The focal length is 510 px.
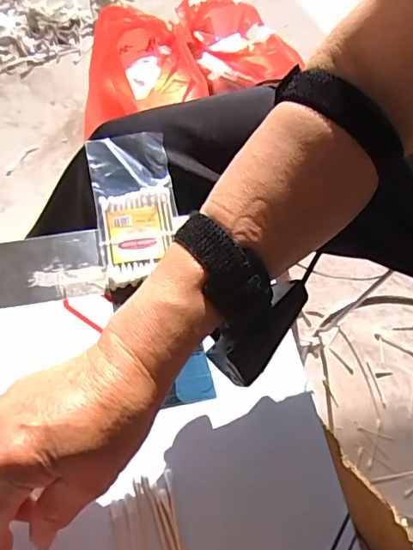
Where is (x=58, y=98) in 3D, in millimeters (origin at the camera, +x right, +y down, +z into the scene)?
(-318, -381, 1047)

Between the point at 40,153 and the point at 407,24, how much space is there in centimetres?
86.1

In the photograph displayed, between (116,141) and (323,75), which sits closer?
(323,75)

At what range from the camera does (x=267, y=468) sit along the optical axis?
0.34 m

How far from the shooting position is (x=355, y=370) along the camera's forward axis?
2.809 feet

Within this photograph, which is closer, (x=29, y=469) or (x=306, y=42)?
(x=29, y=469)

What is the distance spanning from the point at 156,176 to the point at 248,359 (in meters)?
0.18

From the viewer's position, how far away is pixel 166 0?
120.4cm

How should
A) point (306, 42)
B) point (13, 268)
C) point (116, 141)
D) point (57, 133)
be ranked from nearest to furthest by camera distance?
point (13, 268) < point (116, 141) < point (57, 133) < point (306, 42)

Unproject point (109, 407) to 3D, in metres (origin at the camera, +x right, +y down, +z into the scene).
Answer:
(-0.048, 0.065, 0.248)

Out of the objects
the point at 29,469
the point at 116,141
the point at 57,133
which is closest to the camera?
the point at 29,469

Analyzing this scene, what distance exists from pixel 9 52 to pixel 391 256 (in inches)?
39.73

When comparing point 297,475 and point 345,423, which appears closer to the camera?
point 297,475

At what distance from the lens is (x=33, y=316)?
36.0 centimetres

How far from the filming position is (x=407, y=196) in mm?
389

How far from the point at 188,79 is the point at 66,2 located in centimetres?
75.2

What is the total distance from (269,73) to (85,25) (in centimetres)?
59.1

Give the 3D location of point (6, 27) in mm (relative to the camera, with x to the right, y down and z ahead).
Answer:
(-461, -573, 1105)

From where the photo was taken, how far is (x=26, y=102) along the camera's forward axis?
1028 millimetres

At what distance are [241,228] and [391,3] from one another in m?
0.12

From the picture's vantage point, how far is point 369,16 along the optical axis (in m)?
0.25

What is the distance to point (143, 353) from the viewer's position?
0.853 ft

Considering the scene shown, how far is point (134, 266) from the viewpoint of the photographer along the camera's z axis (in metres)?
0.38
